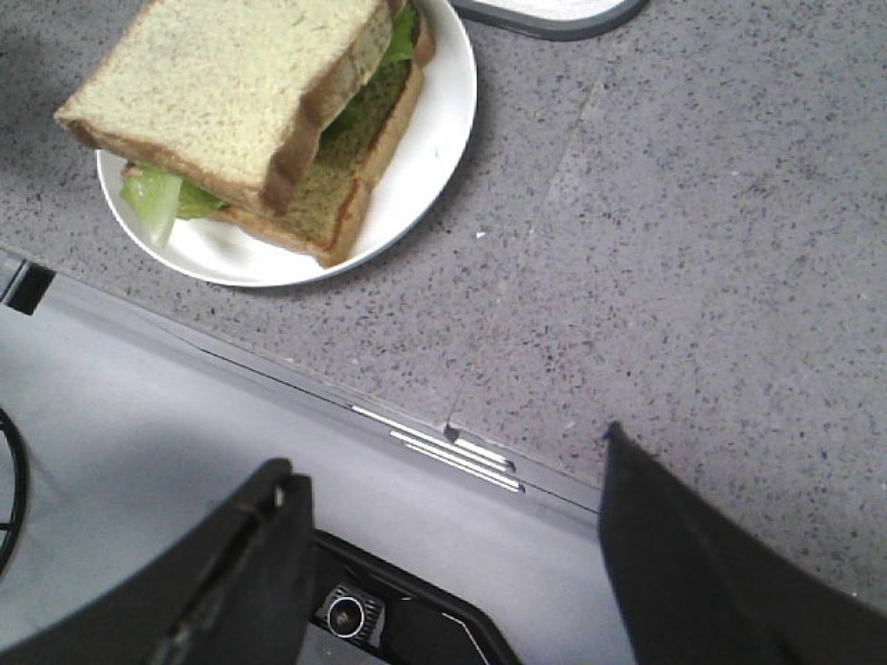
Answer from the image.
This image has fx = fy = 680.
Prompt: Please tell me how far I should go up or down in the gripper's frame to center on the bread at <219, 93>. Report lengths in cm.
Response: 5.8 cm up

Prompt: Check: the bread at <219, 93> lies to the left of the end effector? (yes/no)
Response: yes

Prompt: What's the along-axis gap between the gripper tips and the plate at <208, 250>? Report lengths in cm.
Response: 21.1 cm

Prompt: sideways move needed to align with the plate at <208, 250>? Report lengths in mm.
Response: 112 mm to the left

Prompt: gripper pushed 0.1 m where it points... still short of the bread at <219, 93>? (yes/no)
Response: yes

